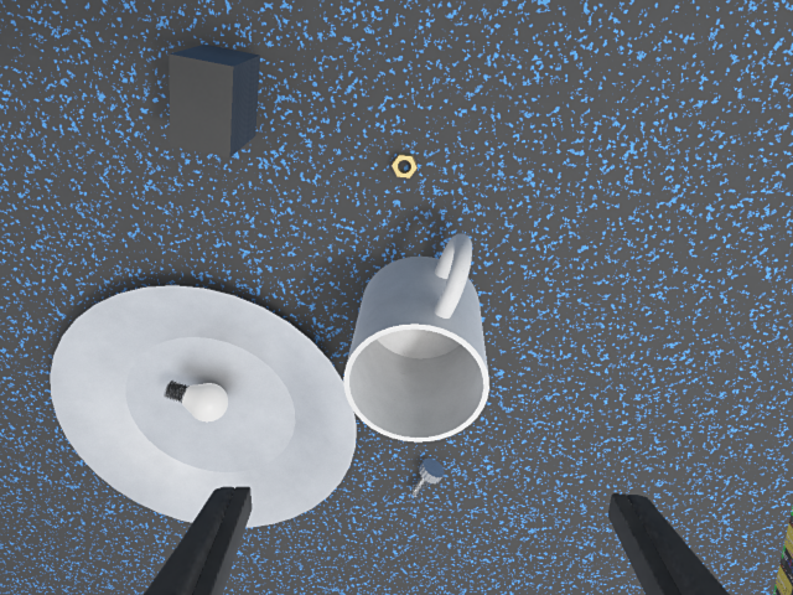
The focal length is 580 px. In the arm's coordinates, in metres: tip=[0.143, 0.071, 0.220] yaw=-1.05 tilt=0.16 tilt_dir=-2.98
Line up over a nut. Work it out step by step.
Nut: at (399, 170)
Going straight down, the gripper lands at: (436, 126)
Gap right in the picture ≈ -0.021 m
Gap up in the picture ≈ -0.026 m
Picture right, in the arm's axes = (cos(yaw), sin(yaw)) = (cos(-1.05), sin(-1.05)) = (0.498, -0.867)
Picture up, in the arm's axes = (-sin(yaw), cos(yaw)) = (0.867, 0.498)
Move = gap right * picture right + gap up * picture up = -0.021 * (0.498, -0.867) + (-0.026) * (0.867, 0.498) = (-0.033, 0.005) m
Target = tip + move = (0.143, 0.071) + (-0.033, 0.005) = (0.110, 0.076) m
Length of the move = sqrt((-0.033)^2 + 0.005^2) = 0.033 m
Already lined up (within 0.02 m)? 0.033 >= 0.02, so no
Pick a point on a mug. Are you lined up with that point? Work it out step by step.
Mug: at (419, 363)
Going straight down, the gripper lands at: (436, 126)
Gap right in the picture ≈ -0.003 m
Gap up in the picture ≈ -0.161 m
Picture right, in the arm's axes = (cos(yaw), sin(yaw)) = (cos(-1.05), sin(-1.05)) = (0.498, -0.867)
Picture up, in the arm's axes = (-sin(yaw), cos(yaw)) = (0.867, 0.498)
Move = gap right * picture right + gap up * picture up = -0.003 * (0.498, -0.867) + (-0.161) * (0.867, 0.498) = (-0.141, -0.078) m
Target = tip + move = (0.143, 0.071) + (-0.141, -0.078) = (0.002, -0.007) m
Length of the move = sqrt((-0.141)^2 + (-0.078)^2) = 0.161 m
Lined up (within 0.02 m)? 0.161 >= 0.02, so no
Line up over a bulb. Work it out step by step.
Bulb: at (200, 399)
Going straight down, the gripper lands at: (436, 126)
Gap right in the picture ≈ -0.156 m
Gap up in the picture ≈ -0.190 m
Picture right, in the arm's axes = (cos(yaw), sin(yaw)) = (cos(-1.05), sin(-1.05)) = (0.498, -0.867)
Picture up, in the arm's axes = (-sin(yaw), cos(yaw)) = (0.867, 0.498)
Move = gap right * picture right + gap up * picture up = -0.156 * (0.498, -0.867) + (-0.190) * (0.867, 0.498) = (-0.242, 0.041) m
Target = tip + move = (0.143, 0.071) + (-0.242, 0.041) = (-0.099, 0.112) m
Length of the move = sqrt((-0.242)^2 + 0.041^2) = 0.245 m
Already lined up (within 0.02 m)? 0.245 >= 0.02, so no
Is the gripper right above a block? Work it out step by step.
Block: at (213, 99)
Going straight down, the gripper lands at: (436, 126)
Gap right in the picture ≈ -0.112 m
Gap up in the picture ≈ 0.019 m
Picture right, in the arm's axes = (cos(yaw), sin(yaw)) = (cos(-1.05), sin(-1.05)) = (0.498, -0.867)
Picture up, in the arm's axes = (-sin(yaw), cos(yaw)) = (0.867, 0.498)
Move = gap right * picture right + gap up * picture up = -0.112 * (0.498, -0.867) + 0.019 * (0.867, 0.498) = (-0.039, 0.107) m
Target = tip + move = (0.143, 0.071) + (-0.039, 0.107) = (0.104, 0.178) m
Length of the move = sqrt((-0.039)^2 + 0.107^2) = 0.114 m
Lined up (within 0.02 m)? 0.114 >= 0.02, so no
